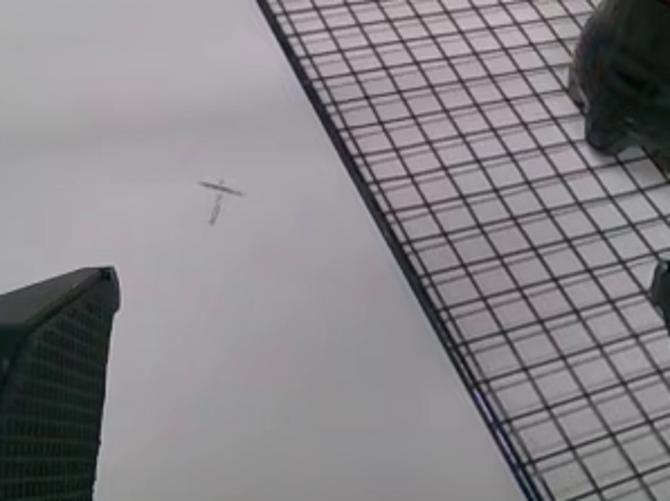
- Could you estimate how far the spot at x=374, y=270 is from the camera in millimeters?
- Its depth is about 263 millimeters.
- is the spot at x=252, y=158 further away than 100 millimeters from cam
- yes
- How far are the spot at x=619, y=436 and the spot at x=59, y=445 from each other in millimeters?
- Roughly 191 millimeters.
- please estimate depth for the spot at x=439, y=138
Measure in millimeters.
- Roughly 302 millimeters.
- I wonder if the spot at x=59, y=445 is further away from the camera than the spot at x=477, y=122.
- no
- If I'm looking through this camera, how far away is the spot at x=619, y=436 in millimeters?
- Looks like 239 millimeters.
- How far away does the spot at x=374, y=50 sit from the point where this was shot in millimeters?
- It's roughly 326 millimeters from the lens.
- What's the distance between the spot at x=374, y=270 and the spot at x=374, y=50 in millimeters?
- Straight line: 101 millimeters.
